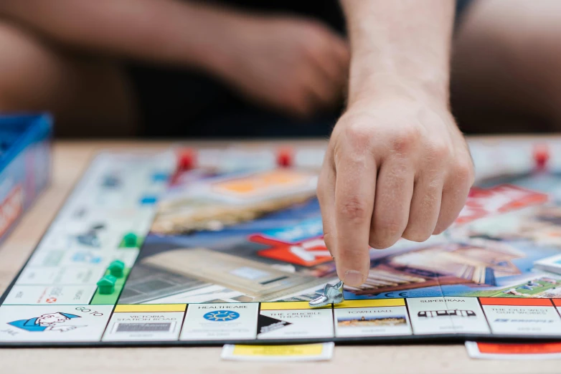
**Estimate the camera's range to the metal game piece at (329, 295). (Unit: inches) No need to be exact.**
around 20 in

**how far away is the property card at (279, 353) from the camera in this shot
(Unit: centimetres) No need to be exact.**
around 48 cm

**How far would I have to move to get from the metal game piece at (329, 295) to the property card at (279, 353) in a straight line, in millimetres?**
around 57 mm

